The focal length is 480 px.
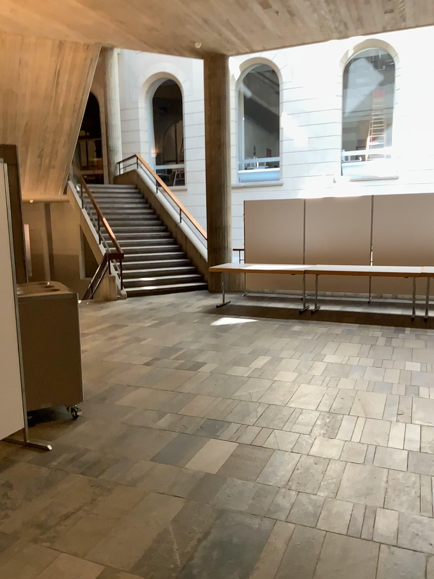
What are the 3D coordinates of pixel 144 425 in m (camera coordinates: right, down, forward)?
(-0.54, 1.08, 3.67)

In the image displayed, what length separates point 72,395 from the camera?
389 centimetres

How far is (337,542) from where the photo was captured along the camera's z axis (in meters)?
2.29

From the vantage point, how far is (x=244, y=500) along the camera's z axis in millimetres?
2656

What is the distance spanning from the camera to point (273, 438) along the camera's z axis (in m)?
3.40

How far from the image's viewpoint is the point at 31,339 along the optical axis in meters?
3.51

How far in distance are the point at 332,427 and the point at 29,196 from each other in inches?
143

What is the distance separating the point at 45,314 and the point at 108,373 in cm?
146

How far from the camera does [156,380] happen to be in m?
4.69

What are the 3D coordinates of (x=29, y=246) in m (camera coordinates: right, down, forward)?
(-1.93, -0.38, 4.99)

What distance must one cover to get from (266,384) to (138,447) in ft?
5.13

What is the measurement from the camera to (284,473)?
2936mm

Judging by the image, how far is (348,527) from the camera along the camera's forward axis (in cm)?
241

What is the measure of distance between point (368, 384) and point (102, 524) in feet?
9.08

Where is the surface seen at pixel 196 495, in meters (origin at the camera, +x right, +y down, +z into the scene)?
(-0.11, 1.19, 2.71)

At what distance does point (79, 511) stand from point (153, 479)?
0.47 metres

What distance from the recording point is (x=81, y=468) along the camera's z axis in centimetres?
304

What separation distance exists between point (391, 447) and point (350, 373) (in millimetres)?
1494
